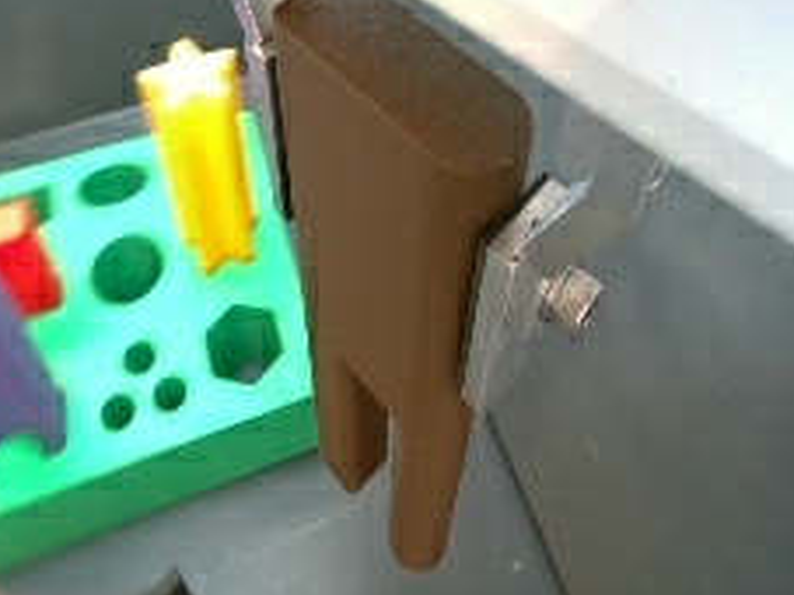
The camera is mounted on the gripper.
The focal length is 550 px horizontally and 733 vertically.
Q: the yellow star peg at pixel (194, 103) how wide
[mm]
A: About 48 mm
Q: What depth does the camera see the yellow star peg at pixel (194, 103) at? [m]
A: About 0.309 m
